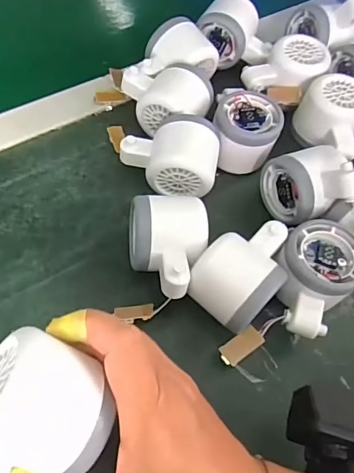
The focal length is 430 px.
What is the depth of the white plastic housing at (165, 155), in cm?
37.8
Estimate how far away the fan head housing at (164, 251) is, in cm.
32.8
